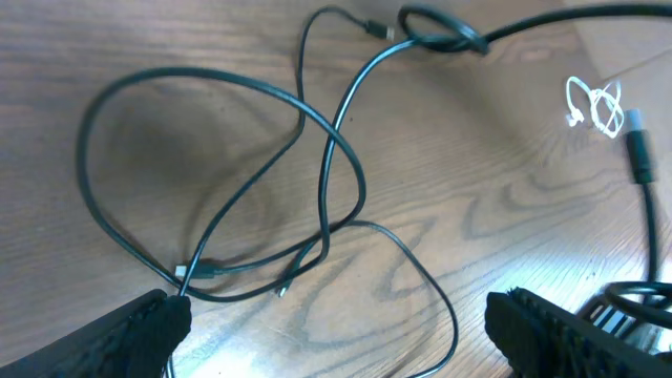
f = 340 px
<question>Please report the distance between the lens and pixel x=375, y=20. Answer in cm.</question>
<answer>42.9 cm</answer>
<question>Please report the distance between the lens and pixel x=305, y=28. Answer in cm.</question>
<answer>36.7 cm</answer>
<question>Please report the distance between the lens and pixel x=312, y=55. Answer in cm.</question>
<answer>36.4 cm</answer>
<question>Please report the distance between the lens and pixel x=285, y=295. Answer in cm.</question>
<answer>28.1 cm</answer>
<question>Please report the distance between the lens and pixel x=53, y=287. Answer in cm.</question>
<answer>21.2 cm</answer>
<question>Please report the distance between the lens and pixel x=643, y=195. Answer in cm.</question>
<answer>67.5 cm</answer>
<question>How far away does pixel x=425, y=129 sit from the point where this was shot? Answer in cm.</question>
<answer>41.9 cm</answer>
